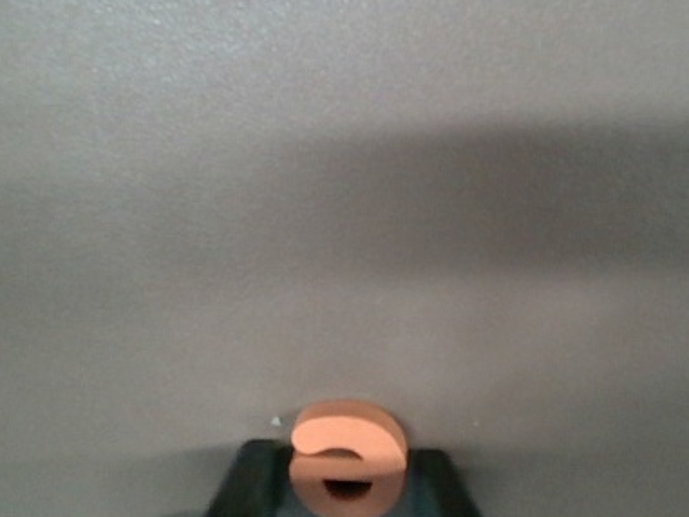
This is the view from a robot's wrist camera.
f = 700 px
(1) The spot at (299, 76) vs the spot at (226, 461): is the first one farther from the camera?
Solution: nope
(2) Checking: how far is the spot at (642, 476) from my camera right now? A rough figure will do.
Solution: 6 in
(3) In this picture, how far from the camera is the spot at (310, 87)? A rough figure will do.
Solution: 5 in
